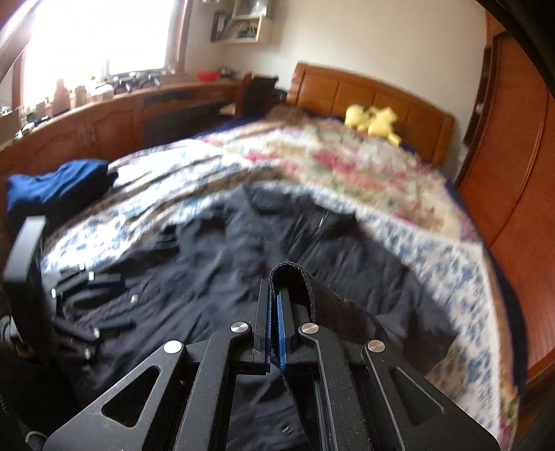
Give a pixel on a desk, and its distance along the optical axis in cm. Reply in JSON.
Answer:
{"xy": [121, 115], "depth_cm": 85.5}

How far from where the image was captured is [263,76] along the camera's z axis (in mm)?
1142

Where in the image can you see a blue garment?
(58, 187)

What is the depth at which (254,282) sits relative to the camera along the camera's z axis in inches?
13.47

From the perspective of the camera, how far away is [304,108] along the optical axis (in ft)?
5.11

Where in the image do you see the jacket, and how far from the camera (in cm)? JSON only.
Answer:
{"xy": [242, 260], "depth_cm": 37.4}

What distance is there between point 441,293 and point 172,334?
561 millimetres

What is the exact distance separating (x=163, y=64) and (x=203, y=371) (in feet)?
7.05

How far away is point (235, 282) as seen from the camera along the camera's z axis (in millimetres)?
340

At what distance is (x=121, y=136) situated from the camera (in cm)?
93.0

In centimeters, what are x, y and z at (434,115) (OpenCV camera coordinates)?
(132.1, -92.9, 116.0)

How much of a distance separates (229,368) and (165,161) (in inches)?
31.20

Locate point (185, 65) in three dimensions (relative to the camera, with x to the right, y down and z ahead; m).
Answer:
(-0.776, -1.492, 1.380)

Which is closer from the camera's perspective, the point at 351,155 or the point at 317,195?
the point at 317,195

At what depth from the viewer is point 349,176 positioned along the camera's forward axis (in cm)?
82.6

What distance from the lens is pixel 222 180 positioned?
23.61 inches

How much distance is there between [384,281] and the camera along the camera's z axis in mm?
380

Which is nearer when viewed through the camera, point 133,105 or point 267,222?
point 267,222

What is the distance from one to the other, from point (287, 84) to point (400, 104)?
1.03m

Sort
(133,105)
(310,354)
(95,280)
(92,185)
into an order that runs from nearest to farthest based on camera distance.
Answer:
(310,354)
(95,280)
(92,185)
(133,105)
